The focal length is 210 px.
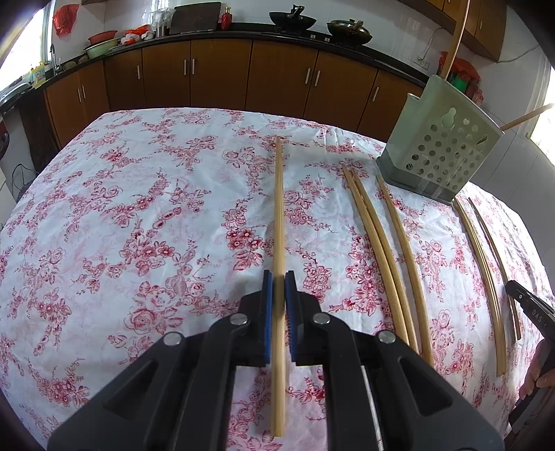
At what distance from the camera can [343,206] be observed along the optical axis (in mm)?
184

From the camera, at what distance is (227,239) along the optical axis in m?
0.143

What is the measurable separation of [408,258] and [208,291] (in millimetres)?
157

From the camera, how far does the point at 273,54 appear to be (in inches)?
36.16

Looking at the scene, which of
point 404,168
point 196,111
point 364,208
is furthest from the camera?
point 196,111

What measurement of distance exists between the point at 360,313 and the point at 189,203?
14.8 cm

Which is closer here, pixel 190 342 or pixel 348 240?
pixel 190 342

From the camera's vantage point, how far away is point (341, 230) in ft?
0.544

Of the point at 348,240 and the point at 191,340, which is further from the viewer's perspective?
the point at 348,240

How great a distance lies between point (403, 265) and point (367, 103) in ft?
4.349

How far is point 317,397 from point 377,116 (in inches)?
58.47

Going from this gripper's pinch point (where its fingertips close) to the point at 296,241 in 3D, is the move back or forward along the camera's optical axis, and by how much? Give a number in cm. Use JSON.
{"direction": "forward", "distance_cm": 2.1}

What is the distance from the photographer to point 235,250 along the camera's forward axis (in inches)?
5.47

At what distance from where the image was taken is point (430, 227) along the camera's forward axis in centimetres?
19.1

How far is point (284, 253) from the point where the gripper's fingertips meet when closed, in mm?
22

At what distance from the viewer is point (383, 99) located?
1050 millimetres

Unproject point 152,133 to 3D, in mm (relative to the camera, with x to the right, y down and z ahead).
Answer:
(-158, -118, 219)

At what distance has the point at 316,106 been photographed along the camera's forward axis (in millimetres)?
1164

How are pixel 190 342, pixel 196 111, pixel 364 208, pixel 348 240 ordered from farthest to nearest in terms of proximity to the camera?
1. pixel 196 111
2. pixel 364 208
3. pixel 348 240
4. pixel 190 342

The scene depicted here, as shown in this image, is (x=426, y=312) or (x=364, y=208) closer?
(x=426, y=312)

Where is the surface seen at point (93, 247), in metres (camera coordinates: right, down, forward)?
(-0.138, 0.016, 0.117)

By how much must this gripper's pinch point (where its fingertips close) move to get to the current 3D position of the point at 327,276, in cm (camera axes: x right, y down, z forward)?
(3.4, -0.1, 0.7)

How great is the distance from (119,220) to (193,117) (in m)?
0.191

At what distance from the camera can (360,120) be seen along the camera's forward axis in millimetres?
1200

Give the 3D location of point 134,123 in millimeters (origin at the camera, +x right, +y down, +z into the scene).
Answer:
(-209, -152, 236)

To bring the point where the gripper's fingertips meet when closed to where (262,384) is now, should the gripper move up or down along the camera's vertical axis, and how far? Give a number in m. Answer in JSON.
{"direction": "down", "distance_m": 0.048}

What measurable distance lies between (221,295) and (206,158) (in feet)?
0.455
